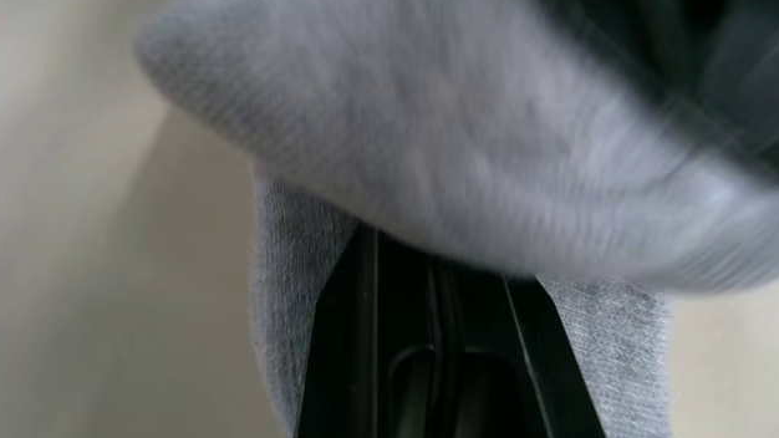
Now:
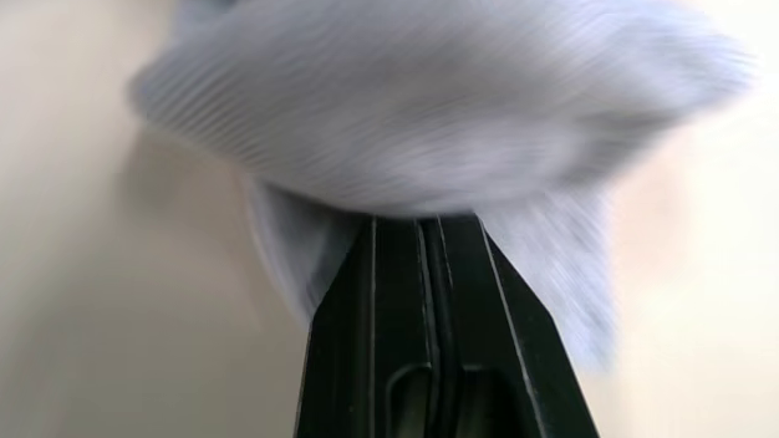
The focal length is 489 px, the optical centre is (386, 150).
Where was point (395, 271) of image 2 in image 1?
moved
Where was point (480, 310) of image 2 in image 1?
on the gripper
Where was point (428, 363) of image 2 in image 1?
on the gripper
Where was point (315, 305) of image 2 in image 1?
on the gripper
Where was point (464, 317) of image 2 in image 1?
on the gripper
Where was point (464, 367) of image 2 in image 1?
on the gripper
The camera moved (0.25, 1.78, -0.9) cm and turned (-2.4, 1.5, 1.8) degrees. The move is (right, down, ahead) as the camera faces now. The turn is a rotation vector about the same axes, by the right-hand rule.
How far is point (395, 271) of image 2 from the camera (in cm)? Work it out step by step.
Match in image 1: it moved, so can't triangulate
Estimated depth ≈ 6.4 cm
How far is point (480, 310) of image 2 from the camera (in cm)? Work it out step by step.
Match in image 1: it moves with the camera, so can't triangulate
Estimated depth ≈ 6.2 cm
